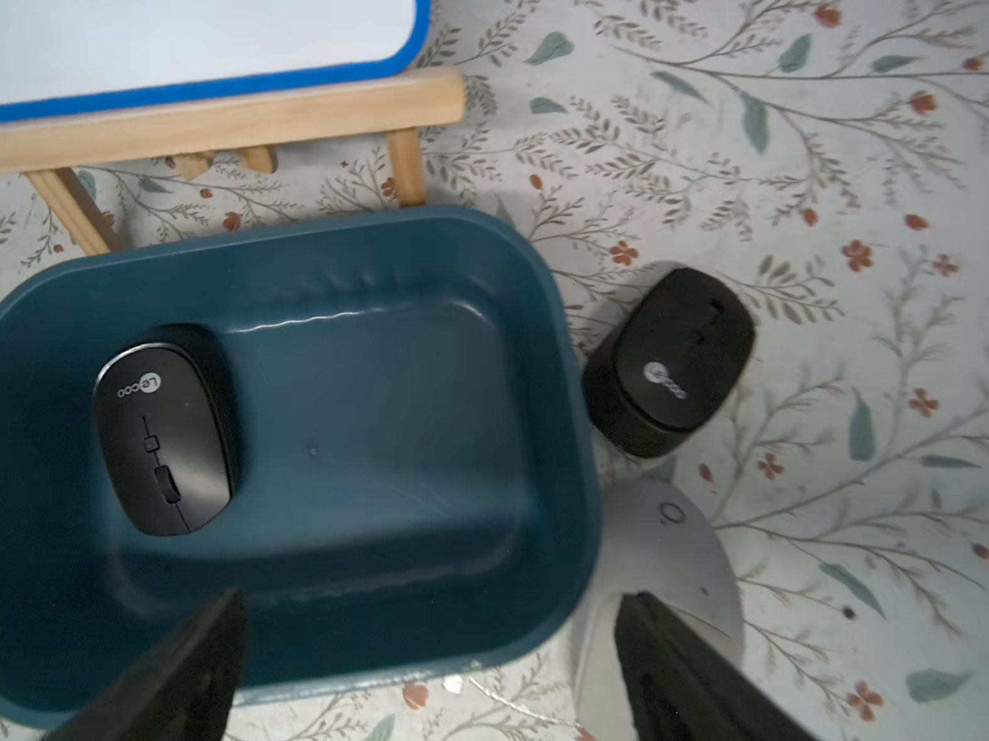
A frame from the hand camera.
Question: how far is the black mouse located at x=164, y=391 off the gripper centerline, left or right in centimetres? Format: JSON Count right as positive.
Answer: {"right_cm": -13.0}

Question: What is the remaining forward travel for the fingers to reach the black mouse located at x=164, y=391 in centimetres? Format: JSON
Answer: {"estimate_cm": 11.3}

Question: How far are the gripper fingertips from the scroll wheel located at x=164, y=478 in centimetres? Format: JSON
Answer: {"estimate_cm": 16.4}

